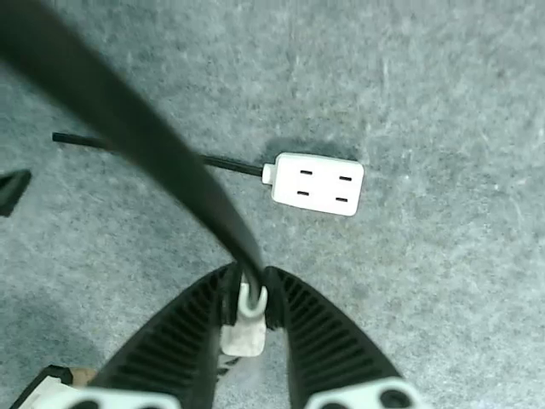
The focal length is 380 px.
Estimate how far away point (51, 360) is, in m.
0.270
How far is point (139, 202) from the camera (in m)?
0.238
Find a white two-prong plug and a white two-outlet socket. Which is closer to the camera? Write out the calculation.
White two-prong plug: pixel (244, 327), depth: about 11.9 cm
White two-outlet socket: pixel (317, 182), depth: about 21.2 cm
Depths: 11.9 < 21.2
Closer: white two-prong plug
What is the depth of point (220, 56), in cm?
21.5
